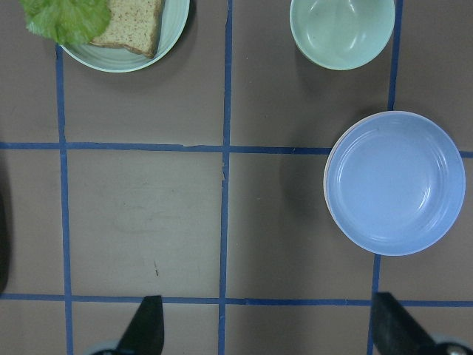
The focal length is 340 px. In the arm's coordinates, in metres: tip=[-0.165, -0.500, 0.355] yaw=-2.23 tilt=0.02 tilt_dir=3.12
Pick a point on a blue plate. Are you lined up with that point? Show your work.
Blue plate: at (395, 174)
Where the gripper would land: (244, 187)
Offset right in the picture ~ 0.226 m
Offset up in the picture ~ 0.020 m
Picture right, in the arm's axes = (cos(yaw), sin(yaw)) = (cos(-2.23), sin(-2.23)) = (-0.612, -0.790)
Picture up, in the arm's axes = (-sin(yaw), cos(yaw)) = (0.790, -0.612)
Move = offset right * picture right + offset up * picture up = 0.226 * (-0.612, -0.790) + 0.020 * (0.790, -0.612) = (-0.123, -0.191) m
Target = tip + move = (-0.165, -0.500) + (-0.123, -0.191) = (-0.288, -0.691) m
Distance to move = sqrt((-0.123)**2 + (-0.191)**2) = 0.227 m
Lined up (within 0.02 m)? 0.227 >= 0.02, so no
